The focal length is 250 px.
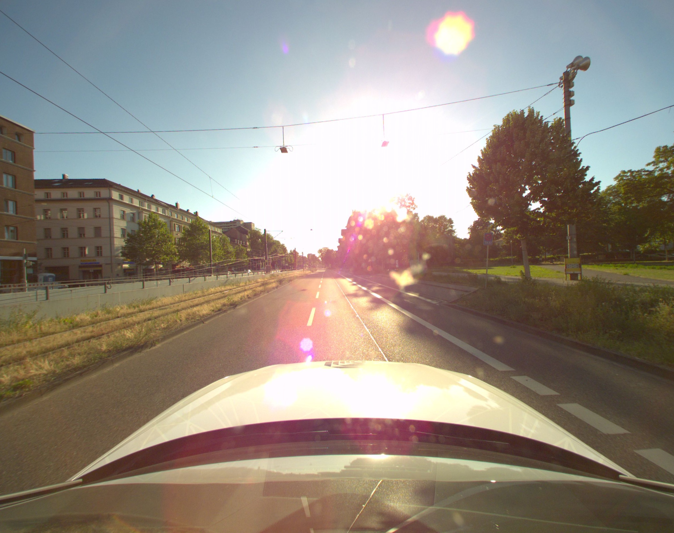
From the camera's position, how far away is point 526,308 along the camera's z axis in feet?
23.4

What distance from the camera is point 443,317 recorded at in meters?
7.36

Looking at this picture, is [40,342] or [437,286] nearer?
[40,342]

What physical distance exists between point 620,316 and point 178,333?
10.0m

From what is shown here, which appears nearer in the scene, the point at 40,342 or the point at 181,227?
the point at 40,342

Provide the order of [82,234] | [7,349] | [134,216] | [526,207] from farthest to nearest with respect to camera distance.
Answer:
[134,216], [82,234], [526,207], [7,349]

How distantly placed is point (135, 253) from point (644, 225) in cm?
7329

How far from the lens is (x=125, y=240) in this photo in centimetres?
4370

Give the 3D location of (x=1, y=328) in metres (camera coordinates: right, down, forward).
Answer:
(-8.18, 1.50, 6.07)

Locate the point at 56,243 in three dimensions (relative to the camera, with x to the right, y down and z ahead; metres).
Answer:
(-50.27, -3.81, 44.38)

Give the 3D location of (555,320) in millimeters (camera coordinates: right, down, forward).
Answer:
(4837, 1243, 5713)

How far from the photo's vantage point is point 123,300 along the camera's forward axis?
1039 cm

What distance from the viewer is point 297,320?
24.1 feet

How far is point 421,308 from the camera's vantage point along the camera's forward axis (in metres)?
8.85

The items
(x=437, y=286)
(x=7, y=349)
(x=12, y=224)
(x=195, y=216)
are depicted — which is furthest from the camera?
(x=195, y=216)

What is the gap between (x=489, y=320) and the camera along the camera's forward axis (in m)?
6.90

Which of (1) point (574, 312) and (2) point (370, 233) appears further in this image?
(2) point (370, 233)

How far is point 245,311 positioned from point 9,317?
5652 mm

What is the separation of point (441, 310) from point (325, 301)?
15.6 ft

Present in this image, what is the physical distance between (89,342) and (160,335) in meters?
1.09

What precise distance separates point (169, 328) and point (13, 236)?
43850 mm

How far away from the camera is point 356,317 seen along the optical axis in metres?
7.47

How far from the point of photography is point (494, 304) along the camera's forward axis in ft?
26.4
